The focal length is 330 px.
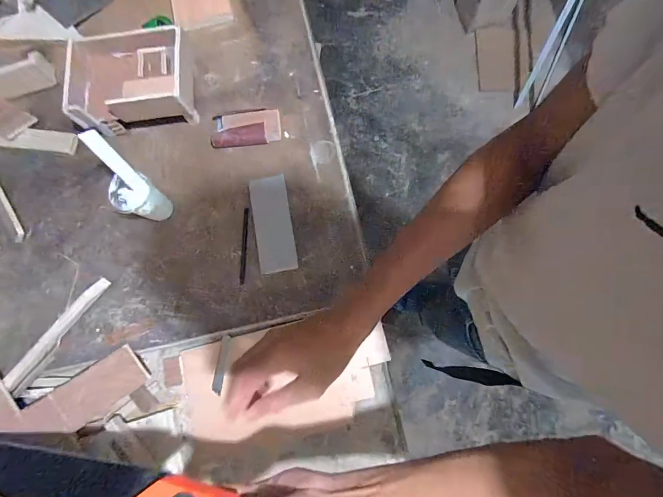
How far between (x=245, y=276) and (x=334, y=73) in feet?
4.49

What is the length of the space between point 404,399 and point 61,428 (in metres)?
1.09

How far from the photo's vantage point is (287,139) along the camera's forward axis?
624mm

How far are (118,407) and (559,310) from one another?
0.69 meters

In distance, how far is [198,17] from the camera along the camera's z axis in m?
0.70

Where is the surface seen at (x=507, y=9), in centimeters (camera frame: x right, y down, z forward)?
(81.1, -110.3, 154.4)

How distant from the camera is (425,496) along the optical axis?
34.3cm

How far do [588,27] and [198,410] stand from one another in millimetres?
1883

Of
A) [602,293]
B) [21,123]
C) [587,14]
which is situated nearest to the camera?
[602,293]

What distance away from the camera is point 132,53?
62.6cm

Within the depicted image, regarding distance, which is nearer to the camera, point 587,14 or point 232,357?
point 232,357

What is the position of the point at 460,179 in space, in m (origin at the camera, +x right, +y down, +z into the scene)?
(0.139, -0.075, 0.361)

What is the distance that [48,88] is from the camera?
67.9 centimetres

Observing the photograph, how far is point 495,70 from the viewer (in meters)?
1.77

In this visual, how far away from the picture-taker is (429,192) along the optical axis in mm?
1484

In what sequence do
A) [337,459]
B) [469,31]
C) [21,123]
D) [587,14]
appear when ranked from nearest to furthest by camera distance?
[337,459] → [21,123] → [587,14] → [469,31]

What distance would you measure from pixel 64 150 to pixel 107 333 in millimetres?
365

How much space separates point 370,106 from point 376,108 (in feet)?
0.10

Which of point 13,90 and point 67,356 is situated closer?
point 67,356

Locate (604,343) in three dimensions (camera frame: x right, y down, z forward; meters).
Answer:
(0.301, 0.105, 0.370)

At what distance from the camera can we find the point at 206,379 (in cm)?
58.9

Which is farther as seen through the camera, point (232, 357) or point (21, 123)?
point (21, 123)

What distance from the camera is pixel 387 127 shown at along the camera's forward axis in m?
1.57
